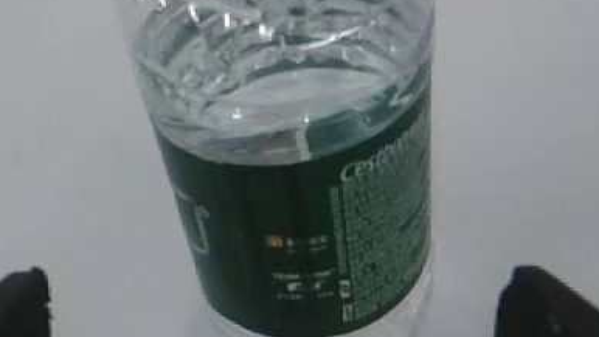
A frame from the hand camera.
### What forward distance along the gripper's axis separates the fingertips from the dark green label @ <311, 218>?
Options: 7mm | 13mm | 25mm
25mm

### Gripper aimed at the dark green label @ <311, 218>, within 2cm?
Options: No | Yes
Yes

